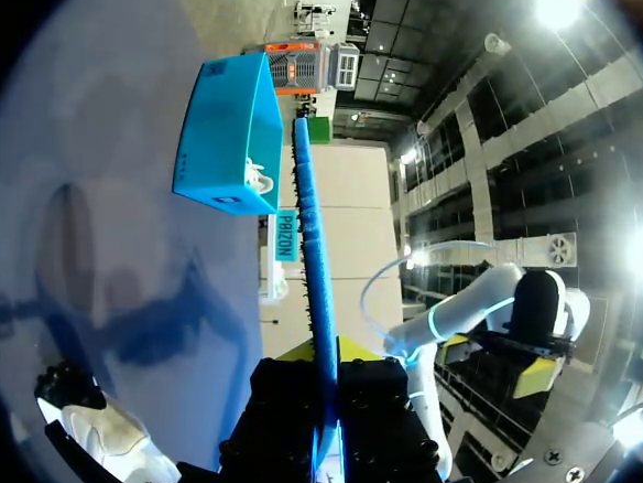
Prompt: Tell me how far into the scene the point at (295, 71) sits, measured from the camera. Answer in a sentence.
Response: Along the camera's viewing axis, the point at (295, 71) is 233 cm out.

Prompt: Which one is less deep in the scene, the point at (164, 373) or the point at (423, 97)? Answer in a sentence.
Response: Of the two, the point at (164, 373) and the point at (423, 97), the one nearest the camera is the point at (164, 373).

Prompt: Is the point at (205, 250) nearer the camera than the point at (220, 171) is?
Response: no

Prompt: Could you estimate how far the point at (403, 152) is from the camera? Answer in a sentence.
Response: The distance from the camera to the point at (403, 152) is 815 cm.

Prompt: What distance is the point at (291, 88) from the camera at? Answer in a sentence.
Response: The distance between the camera and the point at (291, 88) comes out to 257 cm.

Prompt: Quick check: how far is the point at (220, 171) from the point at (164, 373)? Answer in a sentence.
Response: distance from the point at (220, 171) to the point at (164, 373) is roughly 35 cm

